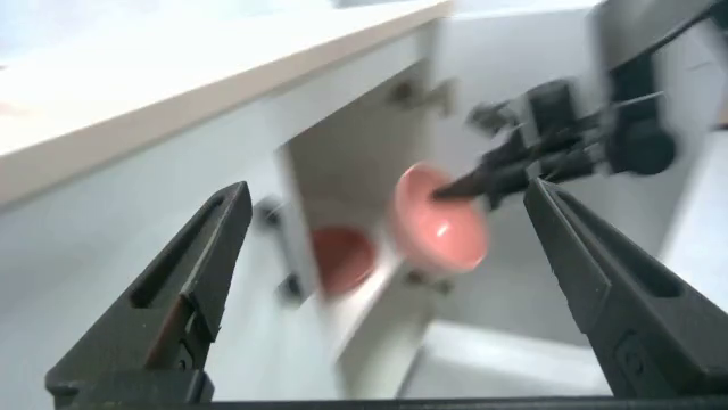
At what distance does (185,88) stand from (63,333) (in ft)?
0.418

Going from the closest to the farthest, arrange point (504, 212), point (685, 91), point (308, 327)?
1. point (308, 327)
2. point (685, 91)
3. point (504, 212)

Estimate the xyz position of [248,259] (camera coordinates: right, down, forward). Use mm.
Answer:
(-83, 34, 259)

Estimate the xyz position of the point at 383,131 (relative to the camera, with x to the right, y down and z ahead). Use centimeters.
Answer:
(3.1, -14.7, 69.7)

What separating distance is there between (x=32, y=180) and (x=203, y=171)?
78mm

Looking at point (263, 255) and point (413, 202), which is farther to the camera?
point (413, 202)

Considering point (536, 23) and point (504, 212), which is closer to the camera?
point (536, 23)

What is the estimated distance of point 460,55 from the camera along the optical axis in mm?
562

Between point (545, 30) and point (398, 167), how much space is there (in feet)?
1.075

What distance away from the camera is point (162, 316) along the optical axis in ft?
0.244

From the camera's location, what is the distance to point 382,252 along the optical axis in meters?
0.644

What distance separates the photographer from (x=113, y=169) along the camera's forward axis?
0.543 feet

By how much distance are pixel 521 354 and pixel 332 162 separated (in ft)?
2.187

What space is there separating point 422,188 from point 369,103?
0.236 metres

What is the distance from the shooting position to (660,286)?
0.083 metres

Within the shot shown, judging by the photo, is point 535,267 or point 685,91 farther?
point 535,267

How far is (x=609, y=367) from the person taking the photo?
87 mm

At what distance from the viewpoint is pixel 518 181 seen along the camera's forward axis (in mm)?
447

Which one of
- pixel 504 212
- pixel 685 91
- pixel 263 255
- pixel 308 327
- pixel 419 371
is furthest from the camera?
pixel 419 371

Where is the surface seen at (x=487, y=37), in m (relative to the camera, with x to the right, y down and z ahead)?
(0.173, -0.250, 0.536)

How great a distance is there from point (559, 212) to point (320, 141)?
2.347ft

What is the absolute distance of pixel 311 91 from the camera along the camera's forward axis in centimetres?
28.4

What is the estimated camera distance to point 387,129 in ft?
2.263
